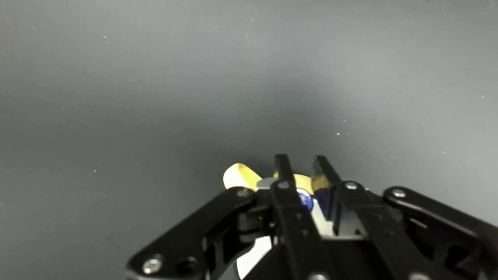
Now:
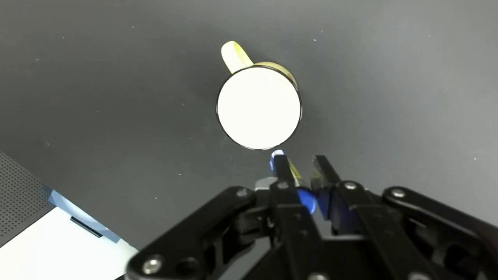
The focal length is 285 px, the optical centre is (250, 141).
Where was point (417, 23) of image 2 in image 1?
[464, 85]
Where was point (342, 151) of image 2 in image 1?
hidden
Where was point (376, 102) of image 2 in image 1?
[444, 192]
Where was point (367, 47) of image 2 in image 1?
[410, 127]
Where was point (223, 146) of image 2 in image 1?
out of view
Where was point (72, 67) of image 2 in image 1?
[19, 240]
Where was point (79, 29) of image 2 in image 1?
[24, 190]
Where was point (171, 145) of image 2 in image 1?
out of view
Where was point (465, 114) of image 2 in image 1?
out of view
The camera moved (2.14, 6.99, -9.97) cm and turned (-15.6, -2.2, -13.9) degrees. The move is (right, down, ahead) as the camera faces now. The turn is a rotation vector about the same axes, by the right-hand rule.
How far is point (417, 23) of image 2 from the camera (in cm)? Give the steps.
Same point in image 1: (464, 85)
Lens distortion: small
With the camera's turn undone = (464, 85) rotated by (15.6, 2.2, 13.9) degrees = (516, 58)
Shift in x = 516 - 417 = 99 px
Pixels from centre = 516 - 250 = 266 px
Depth = (focal length * move right - pixels from centre * move ahead) / shift = (285 * 2.14 - 266 * (-9.97)) / 99 = (609.9 - (-2652.02)) / 99 = 3261.92 / 99 = 32.9 cm
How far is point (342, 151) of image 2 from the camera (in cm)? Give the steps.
Same point in image 1: hidden, so can't triangulate
Estimated depth: about 40.2 cm
